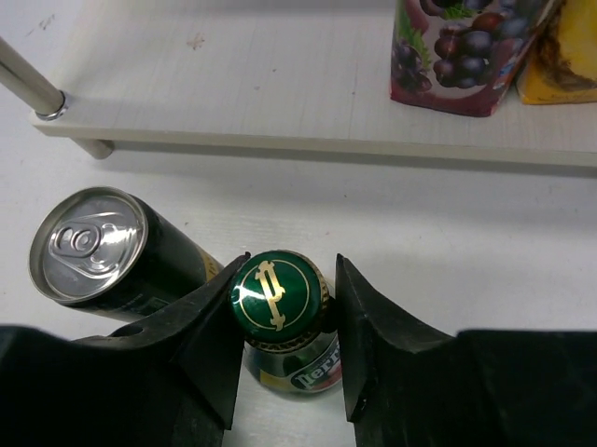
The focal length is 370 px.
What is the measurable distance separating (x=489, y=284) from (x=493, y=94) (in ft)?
0.438

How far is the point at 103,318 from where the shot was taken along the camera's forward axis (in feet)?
0.979

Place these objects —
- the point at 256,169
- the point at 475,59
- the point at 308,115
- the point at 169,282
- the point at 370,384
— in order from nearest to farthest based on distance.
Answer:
the point at 370,384 → the point at 169,282 → the point at 475,59 → the point at 308,115 → the point at 256,169

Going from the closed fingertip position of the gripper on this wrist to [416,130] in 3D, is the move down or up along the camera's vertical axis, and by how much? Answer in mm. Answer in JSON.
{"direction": "up", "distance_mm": 80}

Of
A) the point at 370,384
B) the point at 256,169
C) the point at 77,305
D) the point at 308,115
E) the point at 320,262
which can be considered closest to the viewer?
the point at 370,384

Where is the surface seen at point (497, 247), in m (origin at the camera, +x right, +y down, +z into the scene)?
(0.145, 0.019, 0.276)

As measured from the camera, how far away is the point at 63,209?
168 mm

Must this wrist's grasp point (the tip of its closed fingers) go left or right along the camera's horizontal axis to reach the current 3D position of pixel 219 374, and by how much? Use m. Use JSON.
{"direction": "left", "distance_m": 0.017}

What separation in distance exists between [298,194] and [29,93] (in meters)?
0.220

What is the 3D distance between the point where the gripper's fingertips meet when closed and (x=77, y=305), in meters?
0.092

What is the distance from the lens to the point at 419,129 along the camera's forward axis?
0.249 meters

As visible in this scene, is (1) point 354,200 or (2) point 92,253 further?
(1) point 354,200

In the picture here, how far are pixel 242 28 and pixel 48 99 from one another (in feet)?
0.541

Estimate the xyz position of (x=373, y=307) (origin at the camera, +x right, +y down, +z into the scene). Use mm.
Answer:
(17, 22, 92)

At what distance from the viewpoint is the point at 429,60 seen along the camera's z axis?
0.208 metres

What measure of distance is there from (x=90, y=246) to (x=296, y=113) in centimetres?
16.7

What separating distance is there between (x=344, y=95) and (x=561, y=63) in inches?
5.22

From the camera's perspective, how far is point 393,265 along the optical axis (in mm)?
282

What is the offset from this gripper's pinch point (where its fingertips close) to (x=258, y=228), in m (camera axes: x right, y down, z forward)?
(-0.034, -0.013, 0.159)

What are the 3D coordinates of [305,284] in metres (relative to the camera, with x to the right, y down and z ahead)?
(0.000, 0.019, 0.110)

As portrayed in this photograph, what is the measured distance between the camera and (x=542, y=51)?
0.213m

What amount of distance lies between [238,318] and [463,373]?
84 millimetres

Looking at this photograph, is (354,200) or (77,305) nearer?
(77,305)

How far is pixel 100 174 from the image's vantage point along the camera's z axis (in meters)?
0.350

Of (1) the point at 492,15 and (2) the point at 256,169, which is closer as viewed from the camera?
(1) the point at 492,15

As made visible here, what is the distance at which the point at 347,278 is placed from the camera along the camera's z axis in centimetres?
11.7

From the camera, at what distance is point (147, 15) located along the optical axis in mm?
326
